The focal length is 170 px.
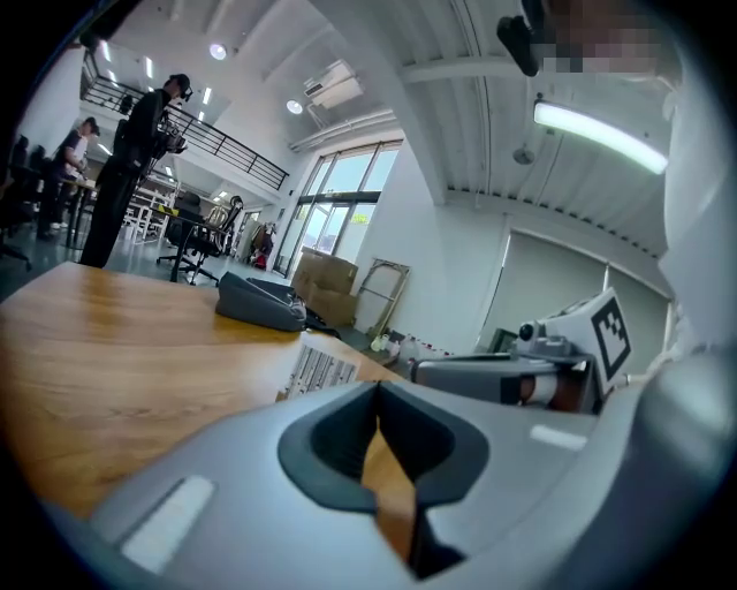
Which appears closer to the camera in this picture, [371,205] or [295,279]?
[295,279]

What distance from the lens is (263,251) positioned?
461.3 centimetres

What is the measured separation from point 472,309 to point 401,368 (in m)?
1.22

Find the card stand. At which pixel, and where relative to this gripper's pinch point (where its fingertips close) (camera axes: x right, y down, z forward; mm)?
[318, 371], offset (-82, 53, 119)

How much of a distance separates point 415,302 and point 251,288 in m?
2.22

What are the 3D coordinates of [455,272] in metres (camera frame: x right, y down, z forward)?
(1.174, -0.335, 2.261)

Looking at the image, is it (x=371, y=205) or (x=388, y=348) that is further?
(x=371, y=205)

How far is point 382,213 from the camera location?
294.0 centimetres

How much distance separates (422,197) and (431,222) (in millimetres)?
535

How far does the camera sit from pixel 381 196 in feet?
9.86

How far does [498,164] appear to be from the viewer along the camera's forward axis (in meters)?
1.45

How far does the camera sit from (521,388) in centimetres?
8.3

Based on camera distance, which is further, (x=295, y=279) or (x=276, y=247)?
(x=276, y=247)

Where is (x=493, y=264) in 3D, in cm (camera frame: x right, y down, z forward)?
(164.7, -43.3, 203.5)

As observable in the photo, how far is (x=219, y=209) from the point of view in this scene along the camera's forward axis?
3.784ft

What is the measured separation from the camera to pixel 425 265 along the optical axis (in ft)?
8.10

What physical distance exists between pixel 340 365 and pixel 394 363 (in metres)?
2.10

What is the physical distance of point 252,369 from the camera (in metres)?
0.31
